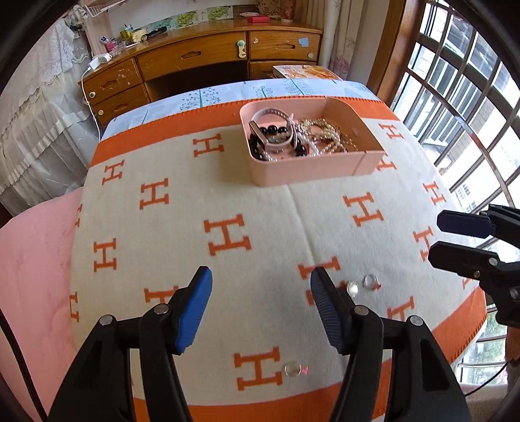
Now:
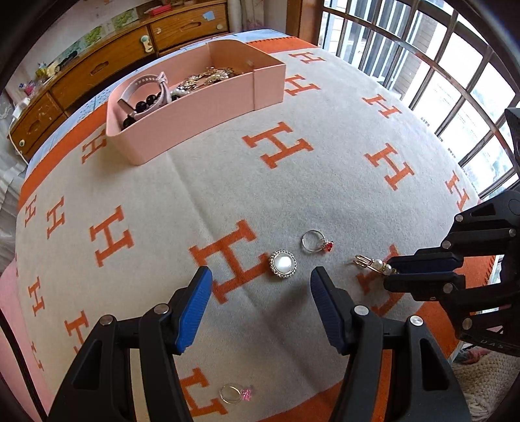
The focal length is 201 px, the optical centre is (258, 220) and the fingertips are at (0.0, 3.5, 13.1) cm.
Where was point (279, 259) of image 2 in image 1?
[351, 286]
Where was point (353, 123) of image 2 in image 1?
[411, 205]
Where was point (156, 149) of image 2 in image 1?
[280, 181]
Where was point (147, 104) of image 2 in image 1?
[268, 131]
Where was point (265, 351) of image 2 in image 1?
[326, 342]
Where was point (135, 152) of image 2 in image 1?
[266, 179]
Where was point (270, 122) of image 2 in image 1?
[362, 189]
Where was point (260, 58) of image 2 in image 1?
[363, 130]
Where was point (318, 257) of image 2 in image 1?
[370, 291]
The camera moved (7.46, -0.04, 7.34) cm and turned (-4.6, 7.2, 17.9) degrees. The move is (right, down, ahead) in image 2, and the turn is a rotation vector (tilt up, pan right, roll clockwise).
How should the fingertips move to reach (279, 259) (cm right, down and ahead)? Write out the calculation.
Match in image 1: (351, 286)
Lens distortion: too large to triangulate
Estimated depth ≈ 13.0 cm
Right of the camera = (x - centre x) * depth / focal length = (279 - 258) * 13.0 / 201 = 1.4 cm
Down from the camera = (y - centre y) * depth / focal length = (259 - 220) * 13.0 / 201 = 2.5 cm
Offset = (right, down, depth) - fingertips = (1.4, 2.5, 13.0) - (0.0, 3.5, 13.1) = (1.4, -1.0, -0.1) cm
Is that point where the fingertips would close? yes
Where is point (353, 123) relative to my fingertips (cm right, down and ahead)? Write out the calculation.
Match in image 1: (411, 205)
Lens distortion: noticeable, but triangulation still works here
Without the rotation = (411, 205) rotated by (4.6, -7.2, -17.9) degrees = (364, 151)
Disparity in y = 151 - 123 = 28 px
Pixels from centre = 151 - 220 = -69 px
Depth = (focal length * move down - pixels from centre * move ahead) / disparity = (201 * (-0.04) - (-69) * 7.34) / 28 = (-8.04 - (-506.46)) / 28 = 498.42 / 28 = 17.8 cm
Right of the camera ≈ 10.0 cm
Down from the camera ≈ -10.4 cm
Offset = (right, down, depth) - fingertips = (10.0, -10.4, 17.8) - (0.0, 3.5, 13.1) = (10.0, -13.9, 4.7) cm
Is that point where the fingertips would close? no
